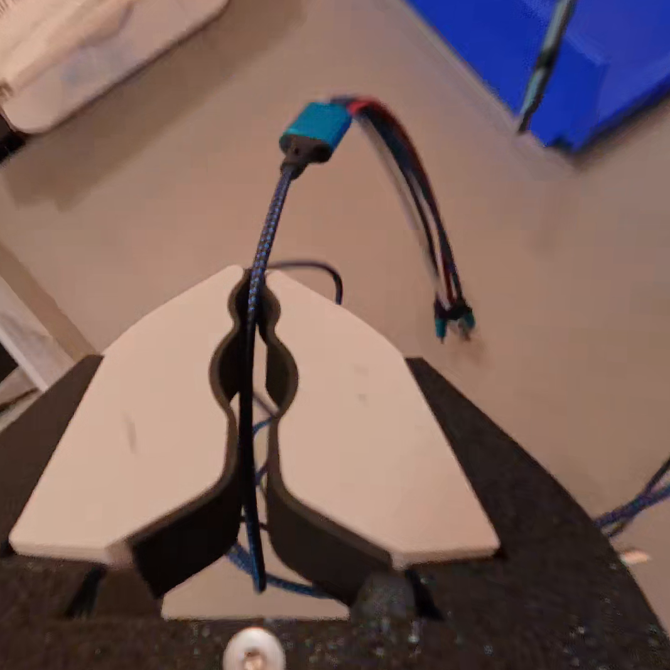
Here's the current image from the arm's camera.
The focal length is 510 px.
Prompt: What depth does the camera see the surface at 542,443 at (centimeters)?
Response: About 35.4 centimeters.

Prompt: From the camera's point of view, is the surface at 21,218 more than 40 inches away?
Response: No.

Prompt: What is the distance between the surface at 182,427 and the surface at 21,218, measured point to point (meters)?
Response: About 0.404 meters.

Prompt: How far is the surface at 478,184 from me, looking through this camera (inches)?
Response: About 15.0 inches.

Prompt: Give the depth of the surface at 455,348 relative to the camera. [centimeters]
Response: About 36.4 centimeters.

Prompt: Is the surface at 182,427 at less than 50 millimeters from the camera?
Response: No.

